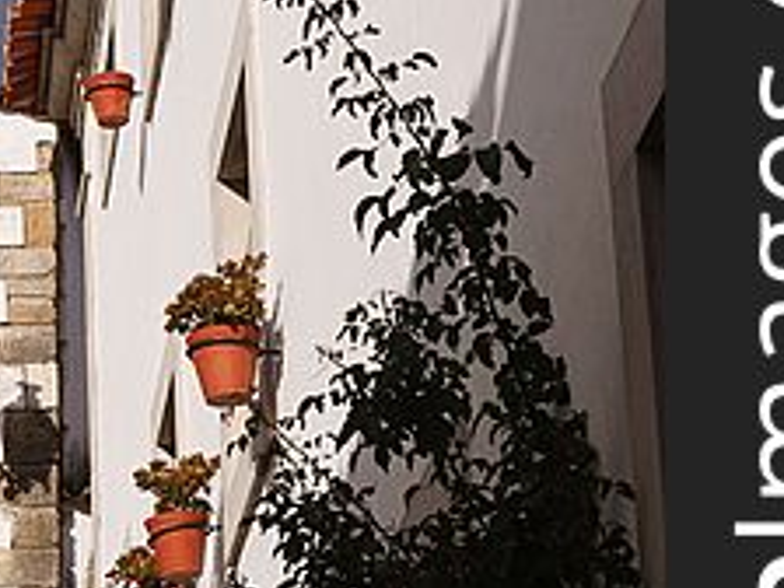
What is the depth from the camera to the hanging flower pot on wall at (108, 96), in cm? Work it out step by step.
Edge pixels: (111, 68), (111, 132)
True span across the line of sight: about 26.5 cm
Span in pixels = 132 - 68 = 64 px
Focal length: about 2990 px
Depth = focal length * true span / span in pixels = 2990 * 26.5 / 64 = 1238.0 cm
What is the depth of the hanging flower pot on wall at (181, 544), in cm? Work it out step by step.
Edge pixels: (187, 508), (187, 587)
True span across the line of sight: about 24.0 cm
Span in pixels = 587 - 508 = 79 px
Depth = focal length * true span / span in pixels = 2990 * 24.0 / 79 = 908.4 cm
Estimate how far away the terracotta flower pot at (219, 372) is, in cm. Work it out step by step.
Edge pixels: (224, 323), (224, 410)
True span across the line of sight: about 22.3 cm
Span in pixels = 410 - 323 = 87 px
Depth = focal length * true span / span in pixels = 2990 * 22.3 / 87 = 766.4 cm
